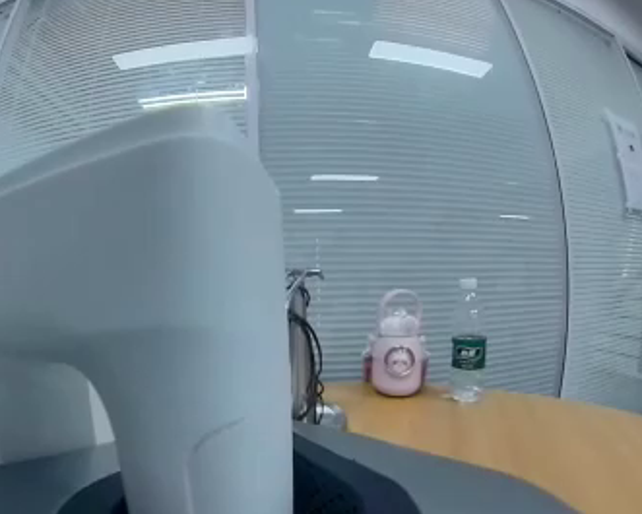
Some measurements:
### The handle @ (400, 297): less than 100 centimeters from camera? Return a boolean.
True

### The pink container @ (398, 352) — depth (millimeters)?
Its depth is about 535 millimeters.

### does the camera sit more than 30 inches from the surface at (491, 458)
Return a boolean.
False

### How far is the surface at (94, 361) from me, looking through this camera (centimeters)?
4.7 centimeters or so.

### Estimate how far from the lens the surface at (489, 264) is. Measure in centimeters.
About 84.6 centimeters from the camera.

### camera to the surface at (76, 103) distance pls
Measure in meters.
0.654 meters, roughly.

